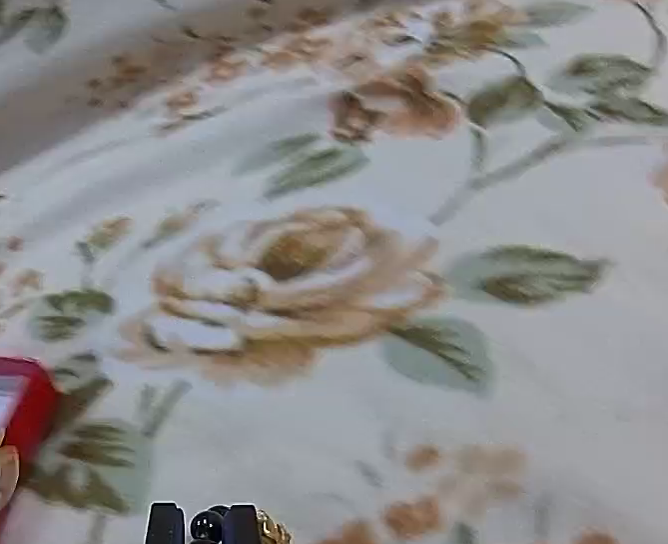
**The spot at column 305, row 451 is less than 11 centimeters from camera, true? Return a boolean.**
False

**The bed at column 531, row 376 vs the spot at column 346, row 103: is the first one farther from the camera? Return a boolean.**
False

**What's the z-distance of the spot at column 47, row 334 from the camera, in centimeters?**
32.0 centimeters

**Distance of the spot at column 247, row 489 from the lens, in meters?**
0.221 meters

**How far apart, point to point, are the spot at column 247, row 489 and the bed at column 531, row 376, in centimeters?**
11.8 centimeters

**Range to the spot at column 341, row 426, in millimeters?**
231 millimeters

